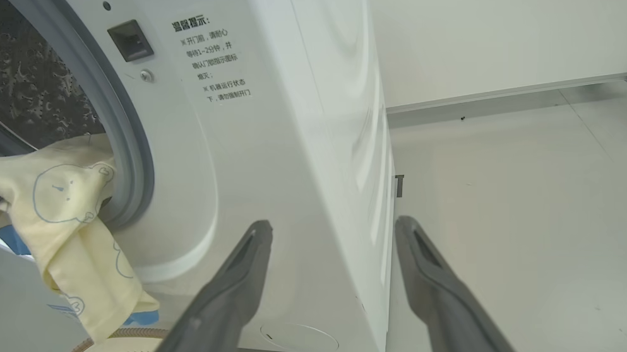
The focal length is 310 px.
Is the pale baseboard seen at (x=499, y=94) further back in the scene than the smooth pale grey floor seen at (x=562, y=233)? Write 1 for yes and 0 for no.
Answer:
1
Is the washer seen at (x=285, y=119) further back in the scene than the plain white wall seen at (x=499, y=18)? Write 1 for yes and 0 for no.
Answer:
0
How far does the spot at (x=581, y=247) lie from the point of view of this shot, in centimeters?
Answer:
About 49.1 centimeters.
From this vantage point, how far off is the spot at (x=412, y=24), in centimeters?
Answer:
About 74.1 centimeters.
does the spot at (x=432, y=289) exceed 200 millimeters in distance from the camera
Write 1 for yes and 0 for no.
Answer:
0
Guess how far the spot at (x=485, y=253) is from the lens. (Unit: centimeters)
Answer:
About 54.0 centimeters.
